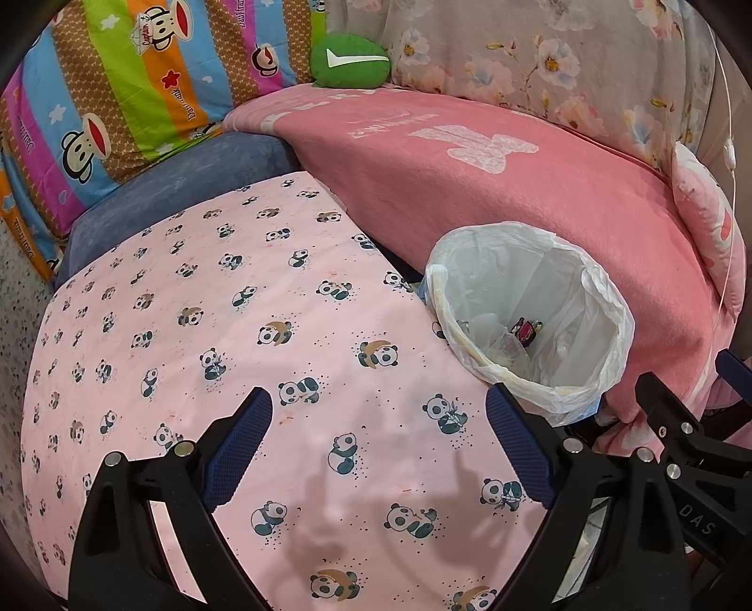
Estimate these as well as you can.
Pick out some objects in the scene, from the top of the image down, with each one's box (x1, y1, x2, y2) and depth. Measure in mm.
1. pink blanket: [224, 85, 733, 453]; 472 mm
2. blue cushion: [55, 132, 300, 288]; 630 mm
3. white trash bin: [424, 222, 634, 426]; 433 mm

